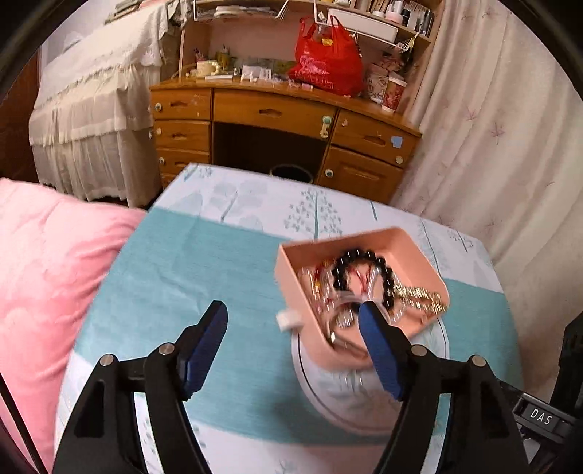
Query: What's farther from the viewpoint: the round white plate at (346, 397) or the dark bin at (292, 171)? Use a full sentence.
Result: In terms of distance to the camera, between the round white plate at (346, 397) and the dark bin at (292, 171) the larger belongs to the dark bin.
Query: What's the front-to-back distance from the pink tray at (364, 236) to the wooden desk at (284, 113), relative to the camera in inches? Use a full sentence.
Result: With the pink tray at (364, 236) set to zero depth, the wooden desk at (284, 113) sits at 19.1 inches.
Query: Which is nearer to us in this shot, the red bag at (328, 62) or the small white block at (288, 321)? Use a full sentence.
Result: Of the red bag at (328, 62) and the small white block at (288, 321), the shallower in depth is the small white block.
Query: The point at (453, 364) vs the point at (206, 144): is the first one nearer the camera? (yes/no)
Result: yes
Query: Could you estimate how far the point at (352, 86) is from the camera in inches? Use a full sentence.
Result: The distance from the camera to the point at (352, 86) comes out to 30.6 inches.
